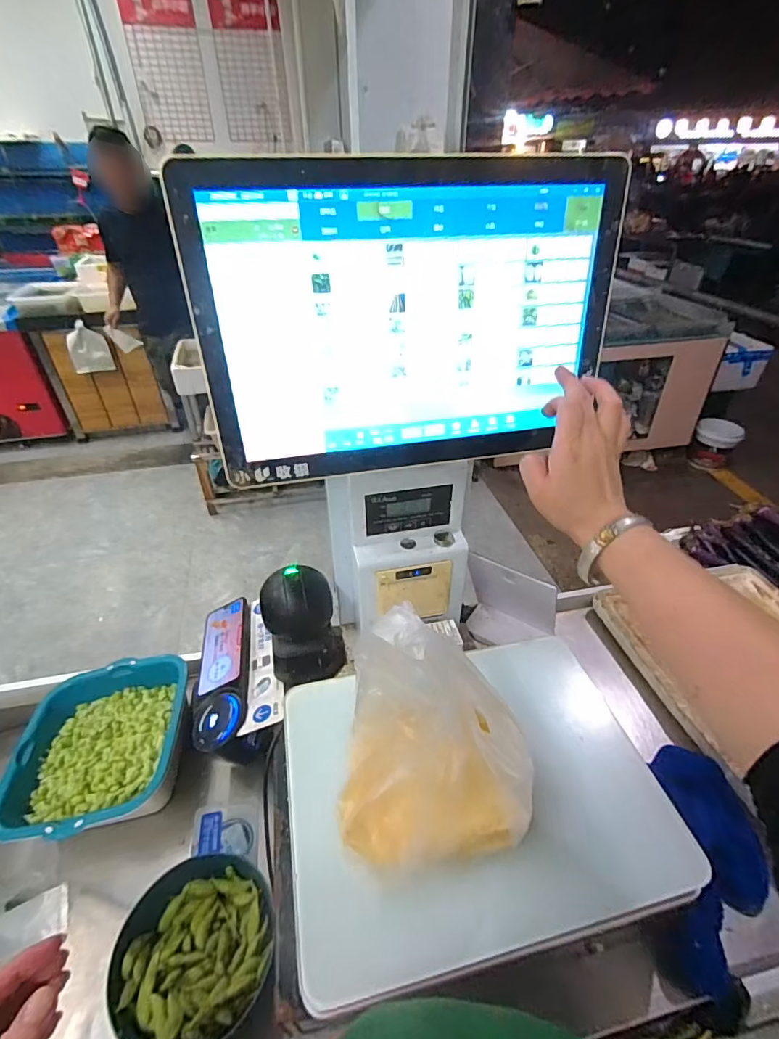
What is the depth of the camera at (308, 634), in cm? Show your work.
Endpoints: (287, 565), (315, 681)
True size ≈ 15.9 cm
Apparent size = √((315 − 287)² + (681 − 565)²) = 119 px
Focal length ≈ 470 px
Depth = focal length × true size ÷ apparent size = 470 × 15.9 ÷ 119 = 62.8 cm
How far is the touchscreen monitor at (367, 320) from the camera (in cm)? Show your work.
Endpoints: (163, 194), (627, 194)
True size ≈ 41.2 cm
Apparent size = 627 − 163 = 464 px
Depth = focal length × true size ÷ apparent size = 470 × 41.2 ÷ 464 = 41.7 cm
